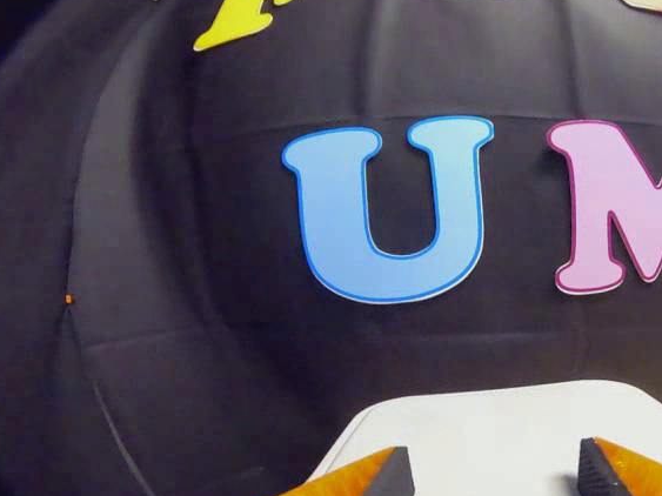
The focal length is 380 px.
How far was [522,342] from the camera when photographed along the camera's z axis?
50.1cm

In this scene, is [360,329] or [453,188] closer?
[453,188]

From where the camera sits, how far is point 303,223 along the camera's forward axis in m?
0.585

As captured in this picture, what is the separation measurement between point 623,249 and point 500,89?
34.1 centimetres

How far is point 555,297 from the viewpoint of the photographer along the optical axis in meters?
0.477

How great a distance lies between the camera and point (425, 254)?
1.741 ft

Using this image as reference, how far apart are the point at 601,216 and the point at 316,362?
0.530 metres

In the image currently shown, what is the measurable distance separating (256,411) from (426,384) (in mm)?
349

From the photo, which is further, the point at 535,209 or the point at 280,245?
the point at 280,245

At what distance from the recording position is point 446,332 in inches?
21.13

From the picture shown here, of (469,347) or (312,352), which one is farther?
(312,352)

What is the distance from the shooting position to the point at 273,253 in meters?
0.612

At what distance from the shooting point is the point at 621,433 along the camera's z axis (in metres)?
0.130

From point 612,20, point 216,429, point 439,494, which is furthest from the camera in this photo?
point 216,429

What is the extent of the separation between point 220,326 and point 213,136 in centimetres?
37.1

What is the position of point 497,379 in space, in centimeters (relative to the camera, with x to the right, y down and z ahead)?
(25.5, 24.0, 52.1)

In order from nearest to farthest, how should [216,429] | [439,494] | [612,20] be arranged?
[439,494] < [612,20] < [216,429]

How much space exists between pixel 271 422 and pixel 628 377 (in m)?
0.679

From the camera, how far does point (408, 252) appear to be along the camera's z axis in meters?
0.541

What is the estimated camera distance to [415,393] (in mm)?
567

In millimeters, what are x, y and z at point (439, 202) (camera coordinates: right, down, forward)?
(151, -75, 518)

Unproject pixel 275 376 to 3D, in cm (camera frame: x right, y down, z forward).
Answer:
(-11.6, 25.1, 64.6)

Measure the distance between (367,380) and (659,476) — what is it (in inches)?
21.79
